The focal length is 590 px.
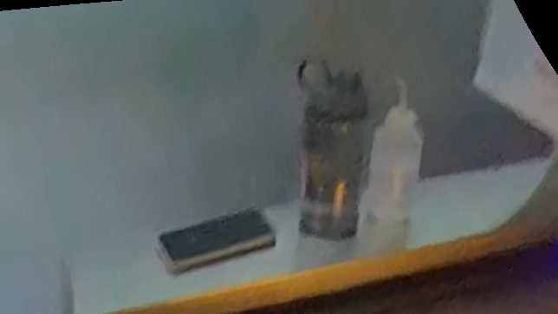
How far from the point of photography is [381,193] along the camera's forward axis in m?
0.913

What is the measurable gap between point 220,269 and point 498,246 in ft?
1.482

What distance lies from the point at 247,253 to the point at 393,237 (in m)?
0.265

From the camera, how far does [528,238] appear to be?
0.989 metres

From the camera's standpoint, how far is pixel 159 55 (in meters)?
0.411

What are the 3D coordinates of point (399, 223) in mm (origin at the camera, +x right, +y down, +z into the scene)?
(195, 107, 952)

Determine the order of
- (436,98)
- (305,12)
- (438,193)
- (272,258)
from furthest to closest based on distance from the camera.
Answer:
(438,193)
(436,98)
(272,258)
(305,12)

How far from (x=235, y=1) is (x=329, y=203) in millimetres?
427

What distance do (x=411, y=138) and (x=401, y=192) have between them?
9.3 cm

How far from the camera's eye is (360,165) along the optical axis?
885 mm

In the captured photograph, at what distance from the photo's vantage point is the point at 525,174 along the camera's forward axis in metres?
1.084

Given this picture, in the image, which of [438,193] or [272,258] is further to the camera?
[438,193]

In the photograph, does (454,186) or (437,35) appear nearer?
(437,35)

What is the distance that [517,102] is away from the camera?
102.7 centimetres

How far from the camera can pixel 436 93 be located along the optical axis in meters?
0.952

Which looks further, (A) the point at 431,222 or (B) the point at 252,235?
(A) the point at 431,222

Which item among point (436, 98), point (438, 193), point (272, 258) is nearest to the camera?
point (272, 258)

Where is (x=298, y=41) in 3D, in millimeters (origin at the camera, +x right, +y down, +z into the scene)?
(26, -152, 775)

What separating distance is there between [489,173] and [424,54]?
0.308 m

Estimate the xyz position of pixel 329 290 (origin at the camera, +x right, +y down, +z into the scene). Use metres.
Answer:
(0.071, 0.186, 0.822)

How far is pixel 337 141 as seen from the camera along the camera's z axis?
2.824 feet

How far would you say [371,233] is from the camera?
0.935 m

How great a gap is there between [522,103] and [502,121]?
46mm
